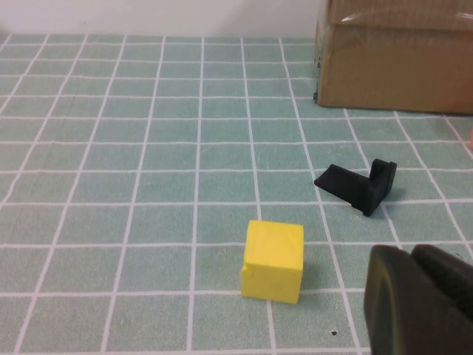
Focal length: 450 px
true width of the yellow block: 3.4 cm
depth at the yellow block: 25.8 cm
